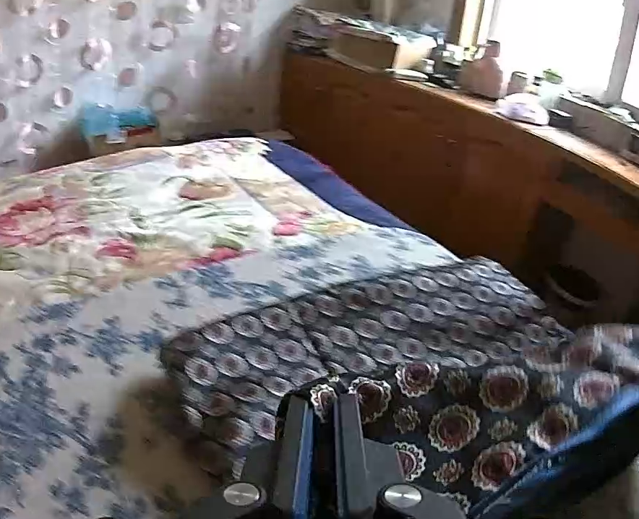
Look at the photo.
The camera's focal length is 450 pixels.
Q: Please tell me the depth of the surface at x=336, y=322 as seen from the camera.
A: Looks like 11.8 inches.
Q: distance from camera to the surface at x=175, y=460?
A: Approximately 8.5 inches.
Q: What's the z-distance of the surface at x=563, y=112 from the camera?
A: 55.7 inches from the camera.
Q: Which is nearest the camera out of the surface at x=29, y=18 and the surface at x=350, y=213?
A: the surface at x=350, y=213
